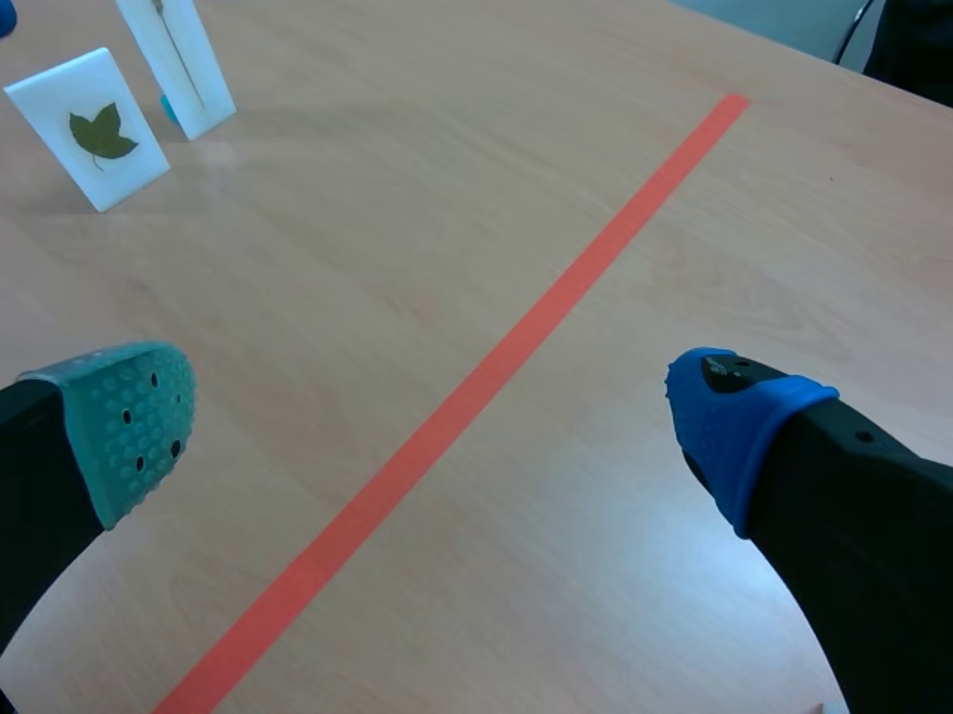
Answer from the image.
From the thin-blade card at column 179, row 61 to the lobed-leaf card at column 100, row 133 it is 7.5 centimetres.
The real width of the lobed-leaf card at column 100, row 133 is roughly 6.0 centimetres.
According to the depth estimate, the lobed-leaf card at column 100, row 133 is 37.3 centimetres from the camera.
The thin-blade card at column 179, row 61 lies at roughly 40.0 centimetres from the camera.
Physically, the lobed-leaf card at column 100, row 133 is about 9.3 centimetres in length.
